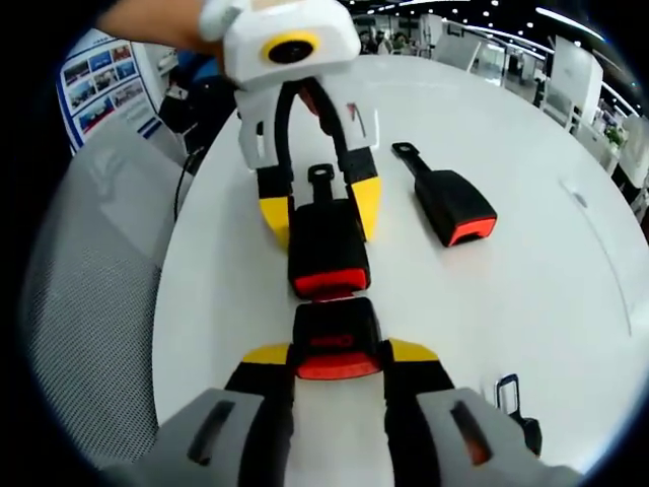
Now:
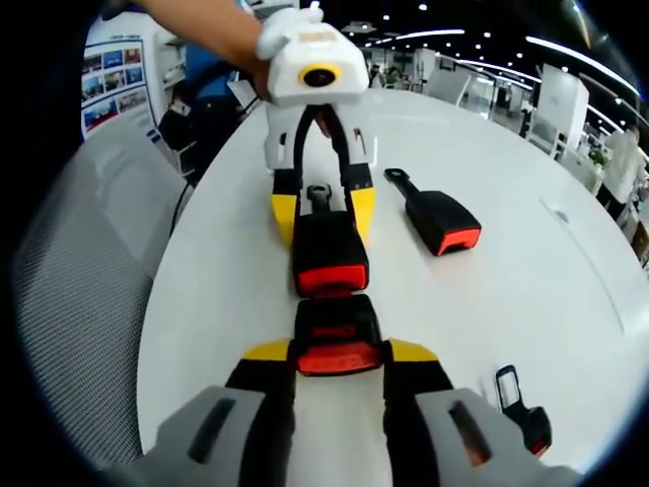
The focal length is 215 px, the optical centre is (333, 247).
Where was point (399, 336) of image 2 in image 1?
[399, 336]
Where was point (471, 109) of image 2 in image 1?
[482, 75]
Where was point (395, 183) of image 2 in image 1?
[404, 159]
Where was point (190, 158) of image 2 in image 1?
[194, 139]
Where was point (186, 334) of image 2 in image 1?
[193, 336]
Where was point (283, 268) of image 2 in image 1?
[283, 263]
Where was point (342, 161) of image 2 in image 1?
[338, 145]
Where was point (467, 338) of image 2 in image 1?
[474, 340]
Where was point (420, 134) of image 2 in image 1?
[430, 102]
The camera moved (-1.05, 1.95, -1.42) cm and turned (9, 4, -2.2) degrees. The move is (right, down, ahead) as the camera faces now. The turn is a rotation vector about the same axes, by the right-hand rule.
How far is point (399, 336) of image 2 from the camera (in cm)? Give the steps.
Same point in image 1: (399, 336)
Lens distortion: too large to triangulate
Estimated depth ≈ 13.1 cm
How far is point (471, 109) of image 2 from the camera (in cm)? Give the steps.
Same point in image 1: (482, 75)
Lens distortion: too large to triangulate
Estimated depth ≈ 367.4 cm
